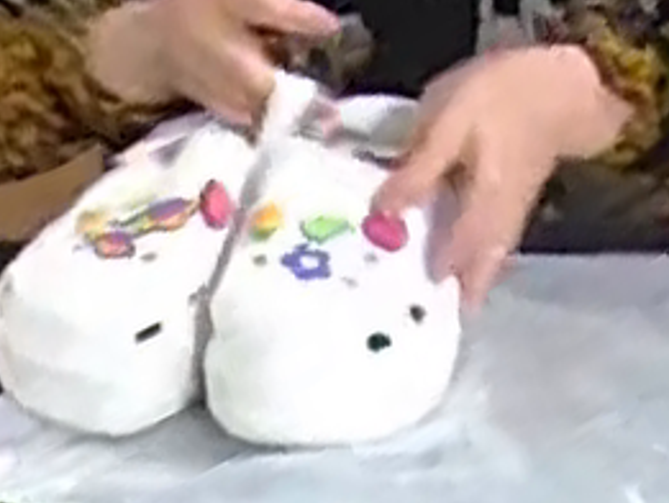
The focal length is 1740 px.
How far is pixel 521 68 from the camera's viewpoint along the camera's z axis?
0.91 m

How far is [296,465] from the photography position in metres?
0.83

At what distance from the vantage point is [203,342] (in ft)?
2.79

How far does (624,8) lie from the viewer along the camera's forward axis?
3.589 ft

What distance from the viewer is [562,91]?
0.93m

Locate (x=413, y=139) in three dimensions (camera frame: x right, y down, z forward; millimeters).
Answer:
(42, -58, 917)

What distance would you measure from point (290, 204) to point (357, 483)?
0.510 ft

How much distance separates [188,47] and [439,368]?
233mm

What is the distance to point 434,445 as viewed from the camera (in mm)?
814

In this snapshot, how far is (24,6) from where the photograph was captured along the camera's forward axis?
1.14 metres

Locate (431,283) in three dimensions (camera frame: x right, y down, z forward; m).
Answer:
(0.049, 0.016, 0.883)

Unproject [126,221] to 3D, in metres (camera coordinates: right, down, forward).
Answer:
(-0.102, -0.014, 0.875)

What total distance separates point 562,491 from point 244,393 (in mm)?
172

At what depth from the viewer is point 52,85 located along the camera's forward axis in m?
1.04

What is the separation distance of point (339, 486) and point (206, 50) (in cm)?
27.3

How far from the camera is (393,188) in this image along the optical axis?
893 millimetres

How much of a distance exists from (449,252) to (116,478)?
0.675ft

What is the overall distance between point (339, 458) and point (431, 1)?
0.44 m
